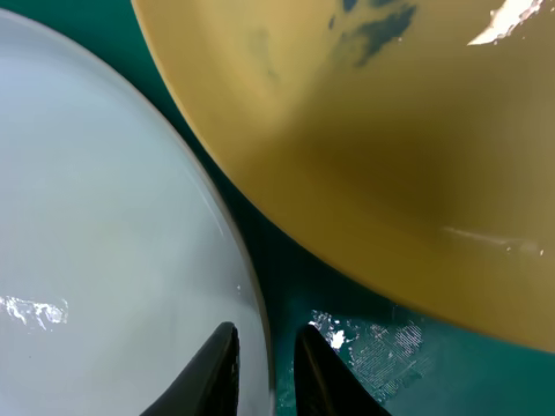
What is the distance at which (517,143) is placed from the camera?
8.6 centimetres

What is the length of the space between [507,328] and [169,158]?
0.288ft

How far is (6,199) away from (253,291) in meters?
0.089

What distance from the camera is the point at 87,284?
0.120 metres

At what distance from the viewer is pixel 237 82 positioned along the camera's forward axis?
0.091 metres

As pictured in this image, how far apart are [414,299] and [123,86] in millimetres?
89

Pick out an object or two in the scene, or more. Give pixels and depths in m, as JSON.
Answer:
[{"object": "tray floor", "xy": [453, 370], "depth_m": 0.104}, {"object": "plate", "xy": [72, 231], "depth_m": 0.117}]

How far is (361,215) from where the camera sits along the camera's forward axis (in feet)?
0.305

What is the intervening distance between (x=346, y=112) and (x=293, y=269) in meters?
0.046

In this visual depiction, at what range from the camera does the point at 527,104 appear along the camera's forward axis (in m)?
0.084

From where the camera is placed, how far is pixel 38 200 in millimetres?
118

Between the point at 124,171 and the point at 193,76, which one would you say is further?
the point at 124,171

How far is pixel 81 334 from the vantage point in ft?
0.412

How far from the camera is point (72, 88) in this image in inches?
4.08

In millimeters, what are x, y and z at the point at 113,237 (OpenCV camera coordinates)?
(-50, 9, 114)

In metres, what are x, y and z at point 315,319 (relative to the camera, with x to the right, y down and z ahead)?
(0.011, 0.032, 0.110)

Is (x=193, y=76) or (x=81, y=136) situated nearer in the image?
(x=193, y=76)
